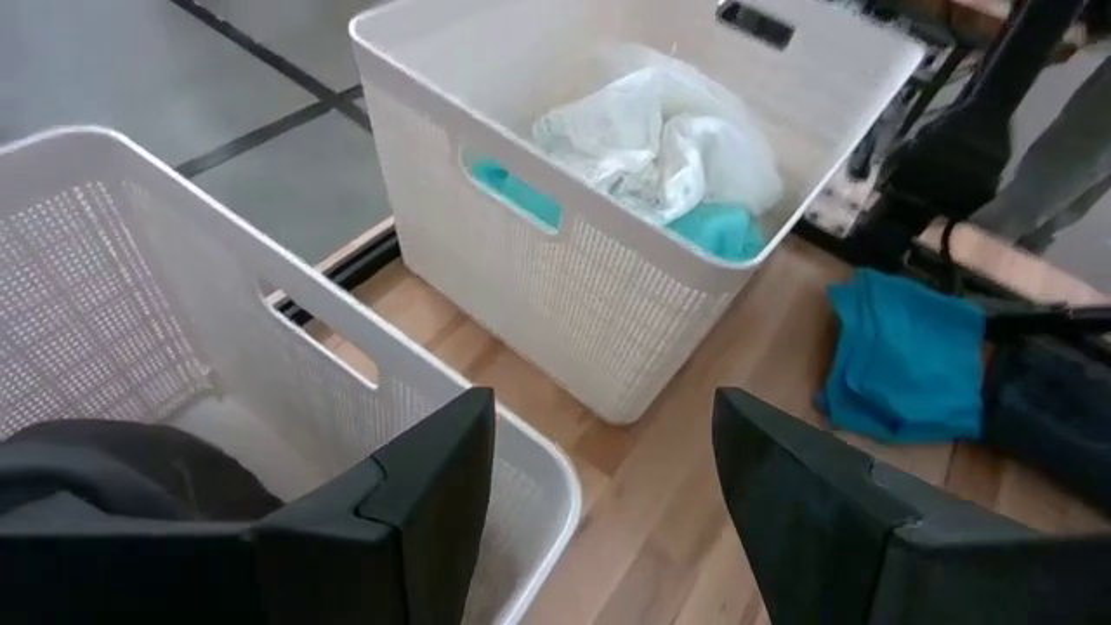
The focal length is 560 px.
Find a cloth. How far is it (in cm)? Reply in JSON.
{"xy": [900, 396], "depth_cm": 47.6}
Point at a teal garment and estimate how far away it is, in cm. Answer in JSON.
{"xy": [719, 226], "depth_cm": 46.4}
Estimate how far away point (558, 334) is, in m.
0.41
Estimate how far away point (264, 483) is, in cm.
38.9
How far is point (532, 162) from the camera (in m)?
0.31
